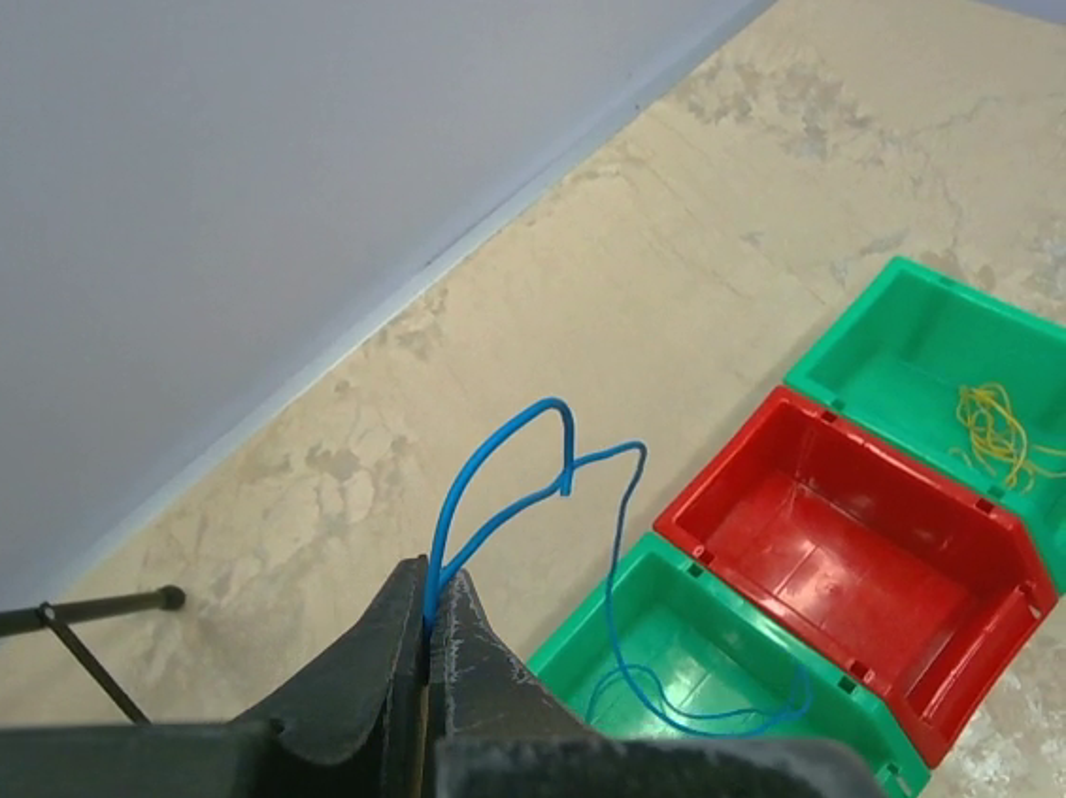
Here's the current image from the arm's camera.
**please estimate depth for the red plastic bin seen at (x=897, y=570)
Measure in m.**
Approximately 0.443 m.

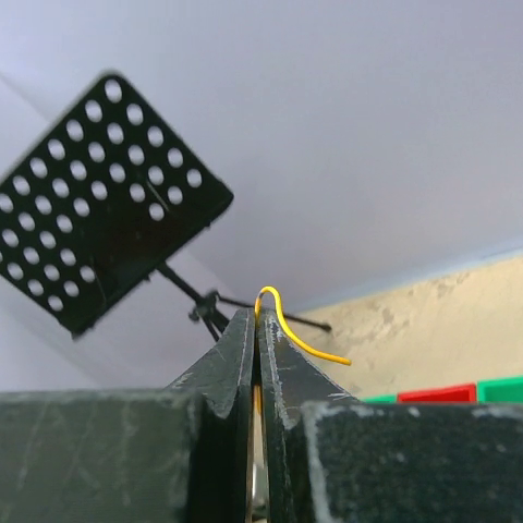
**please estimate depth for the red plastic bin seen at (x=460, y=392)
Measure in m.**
Approximately 0.595 m.

